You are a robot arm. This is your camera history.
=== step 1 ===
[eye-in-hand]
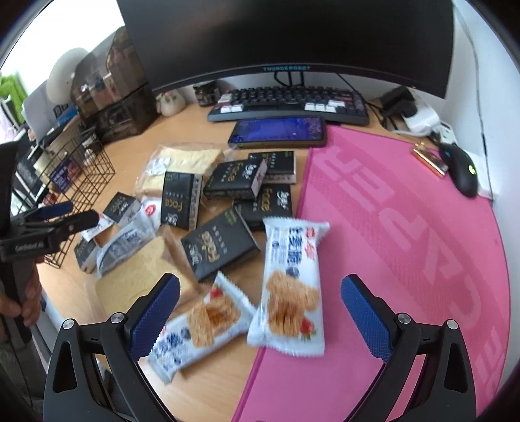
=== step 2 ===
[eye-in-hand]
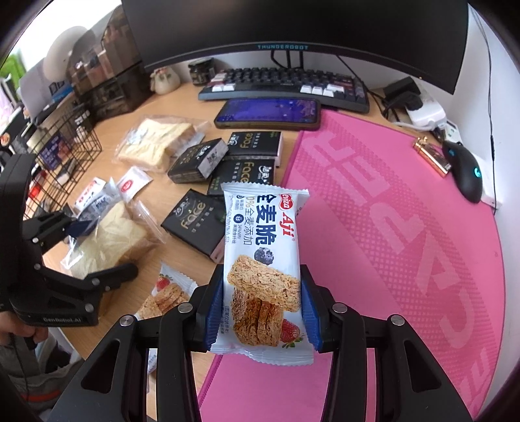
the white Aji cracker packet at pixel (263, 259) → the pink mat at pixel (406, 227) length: 150 mm
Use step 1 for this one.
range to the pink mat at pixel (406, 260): 157 mm
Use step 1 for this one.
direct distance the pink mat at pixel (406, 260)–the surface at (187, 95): 605 mm
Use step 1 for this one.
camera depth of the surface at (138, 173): 324 mm
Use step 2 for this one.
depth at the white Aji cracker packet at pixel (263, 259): 106 mm
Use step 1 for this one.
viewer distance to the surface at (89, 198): 321 mm
